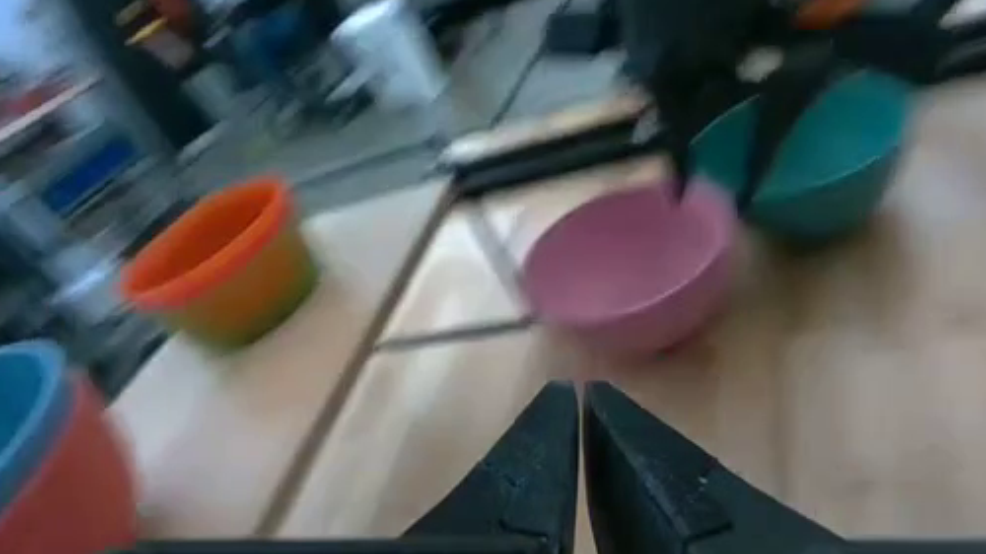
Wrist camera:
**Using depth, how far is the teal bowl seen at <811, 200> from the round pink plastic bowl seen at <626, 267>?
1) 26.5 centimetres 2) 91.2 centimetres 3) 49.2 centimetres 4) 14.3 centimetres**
4)

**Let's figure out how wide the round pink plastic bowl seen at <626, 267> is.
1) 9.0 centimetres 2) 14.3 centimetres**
2)

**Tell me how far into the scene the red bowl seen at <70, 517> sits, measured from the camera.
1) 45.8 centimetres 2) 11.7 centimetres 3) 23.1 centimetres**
3)

